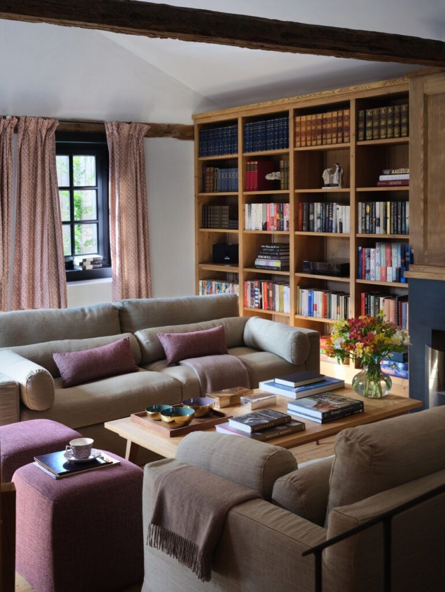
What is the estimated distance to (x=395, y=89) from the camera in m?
5.10

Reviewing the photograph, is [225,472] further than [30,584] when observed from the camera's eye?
No

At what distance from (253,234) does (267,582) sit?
4.93m

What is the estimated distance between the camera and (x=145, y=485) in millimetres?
2389

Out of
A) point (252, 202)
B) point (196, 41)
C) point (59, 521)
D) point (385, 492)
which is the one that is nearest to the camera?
point (385, 492)

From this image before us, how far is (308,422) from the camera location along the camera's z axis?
3.47 m

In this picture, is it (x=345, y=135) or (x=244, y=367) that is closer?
(x=244, y=367)

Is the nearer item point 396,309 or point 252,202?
point 396,309

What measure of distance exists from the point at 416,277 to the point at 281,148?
187cm

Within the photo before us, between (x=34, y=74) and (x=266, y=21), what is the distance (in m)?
2.85

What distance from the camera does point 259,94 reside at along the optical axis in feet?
21.1

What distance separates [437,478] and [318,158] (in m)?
4.47

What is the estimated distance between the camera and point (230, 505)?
2.05 m

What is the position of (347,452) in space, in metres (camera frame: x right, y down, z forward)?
(0.33, 0.42, 1.92)

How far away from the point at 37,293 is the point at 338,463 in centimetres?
446

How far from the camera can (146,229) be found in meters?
6.63

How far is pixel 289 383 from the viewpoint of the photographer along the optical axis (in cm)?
388

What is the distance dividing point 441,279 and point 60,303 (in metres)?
3.12

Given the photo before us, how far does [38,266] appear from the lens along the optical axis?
5961 mm

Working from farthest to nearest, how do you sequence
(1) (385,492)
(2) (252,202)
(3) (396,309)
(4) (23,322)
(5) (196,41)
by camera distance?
(2) (252,202), (3) (396,309), (4) (23,322), (5) (196,41), (1) (385,492)

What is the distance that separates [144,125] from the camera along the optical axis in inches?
256

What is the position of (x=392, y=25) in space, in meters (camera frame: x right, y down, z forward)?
(1.09, -1.74, 4.64)

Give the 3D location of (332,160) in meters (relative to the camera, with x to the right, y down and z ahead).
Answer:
(0.92, -1.14, 6.09)
